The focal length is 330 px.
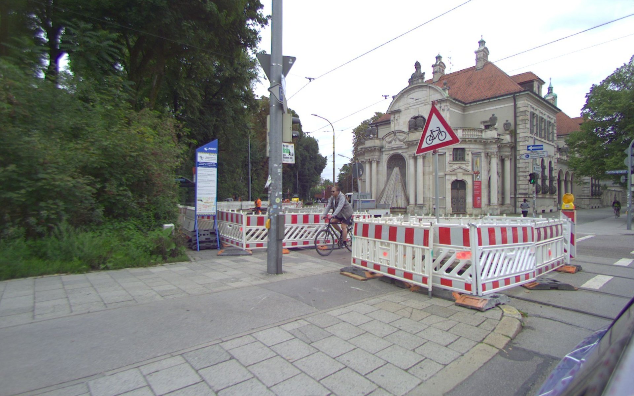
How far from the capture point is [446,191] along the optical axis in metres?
31.9

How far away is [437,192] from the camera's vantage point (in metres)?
32.9

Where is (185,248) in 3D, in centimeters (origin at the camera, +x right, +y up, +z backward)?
(-346, -143, -893)

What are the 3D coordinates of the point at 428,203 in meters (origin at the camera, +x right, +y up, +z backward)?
(11.53, -0.90, -32.73)

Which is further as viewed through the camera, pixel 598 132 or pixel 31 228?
pixel 598 132

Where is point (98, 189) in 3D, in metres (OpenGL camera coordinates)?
(-5.43, 0.11, -8.30)

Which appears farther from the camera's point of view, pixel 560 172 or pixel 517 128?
pixel 560 172

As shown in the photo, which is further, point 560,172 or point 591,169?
point 560,172

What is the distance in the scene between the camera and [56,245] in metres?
6.45

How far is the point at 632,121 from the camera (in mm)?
23823

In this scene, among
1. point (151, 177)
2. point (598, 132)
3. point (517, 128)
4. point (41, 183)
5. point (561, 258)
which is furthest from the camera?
point (517, 128)

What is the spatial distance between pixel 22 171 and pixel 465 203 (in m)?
32.4

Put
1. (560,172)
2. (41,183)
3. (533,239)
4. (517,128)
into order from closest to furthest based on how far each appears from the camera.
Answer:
(533,239) → (41,183) → (517,128) → (560,172)

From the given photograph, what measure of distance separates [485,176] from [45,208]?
33.9 meters

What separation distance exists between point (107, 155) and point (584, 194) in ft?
223

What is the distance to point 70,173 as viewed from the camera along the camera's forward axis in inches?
286

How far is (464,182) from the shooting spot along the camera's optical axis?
1495 inches

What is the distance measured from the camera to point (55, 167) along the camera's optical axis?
7.03m

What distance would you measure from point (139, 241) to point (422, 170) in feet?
95.6

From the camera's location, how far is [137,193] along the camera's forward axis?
29.6 feet

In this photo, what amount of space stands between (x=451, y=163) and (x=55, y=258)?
103 feet

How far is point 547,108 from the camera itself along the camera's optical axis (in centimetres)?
3760

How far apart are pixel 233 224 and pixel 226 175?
3235 centimetres
